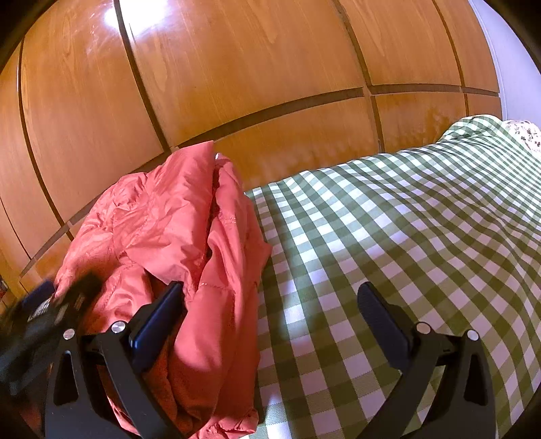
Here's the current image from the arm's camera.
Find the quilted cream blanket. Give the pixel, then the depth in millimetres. Not in frame
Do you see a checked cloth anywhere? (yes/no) Yes
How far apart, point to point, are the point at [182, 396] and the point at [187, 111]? 450 millimetres
